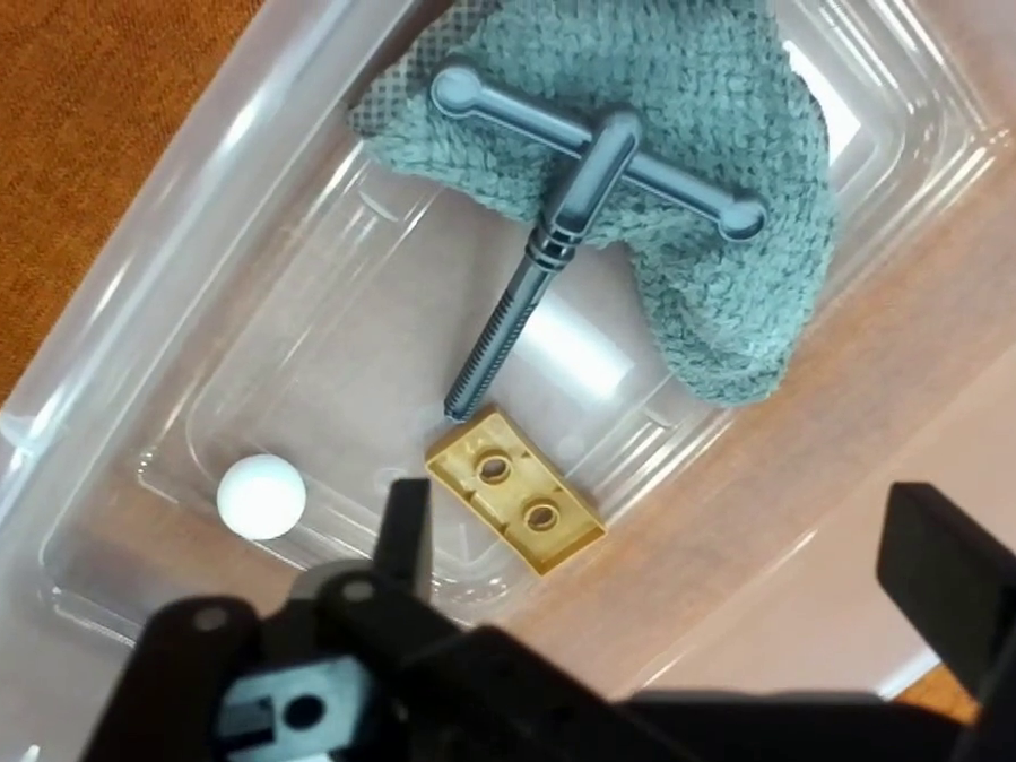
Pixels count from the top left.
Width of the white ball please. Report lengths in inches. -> approximately 1.5 inches
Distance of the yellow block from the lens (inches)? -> approximately 14.5 inches
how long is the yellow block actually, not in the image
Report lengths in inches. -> approximately 3.1 inches
